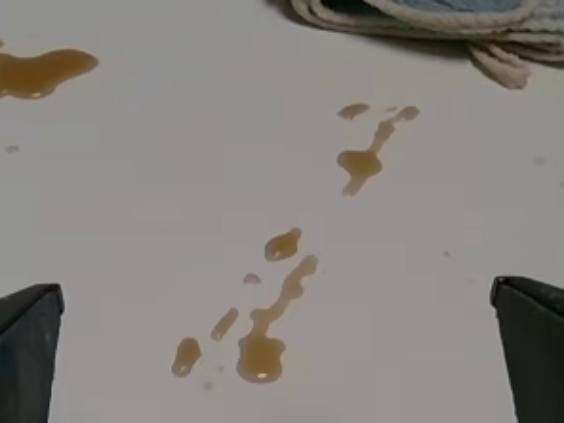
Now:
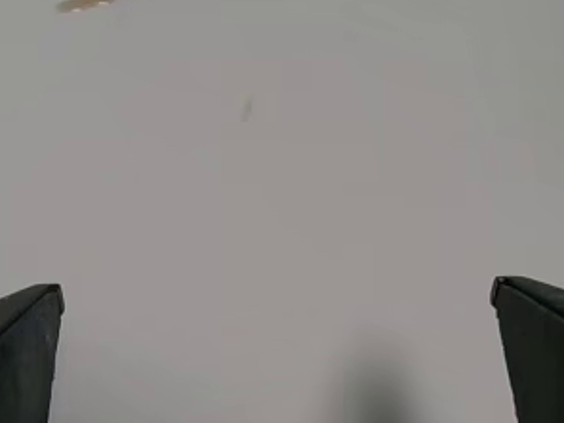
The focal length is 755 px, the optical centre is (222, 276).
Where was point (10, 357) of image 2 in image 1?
on the gripper
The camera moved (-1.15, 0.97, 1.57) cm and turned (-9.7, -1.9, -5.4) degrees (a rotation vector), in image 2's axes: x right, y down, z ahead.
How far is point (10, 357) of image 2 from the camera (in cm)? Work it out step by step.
Match in image 1: it moves with the camera, so can't triangulate
Estimated depth ~ 10.0 cm
